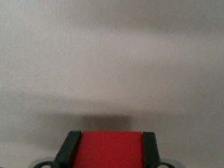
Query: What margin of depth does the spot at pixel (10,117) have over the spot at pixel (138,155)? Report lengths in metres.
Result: 0.044 metres.
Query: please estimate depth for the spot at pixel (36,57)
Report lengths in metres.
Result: 0.164 metres.
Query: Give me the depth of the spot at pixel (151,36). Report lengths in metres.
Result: 0.154 metres.
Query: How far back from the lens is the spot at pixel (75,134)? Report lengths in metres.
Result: 0.158 metres.
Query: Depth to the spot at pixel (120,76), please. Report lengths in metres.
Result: 0.165 metres.
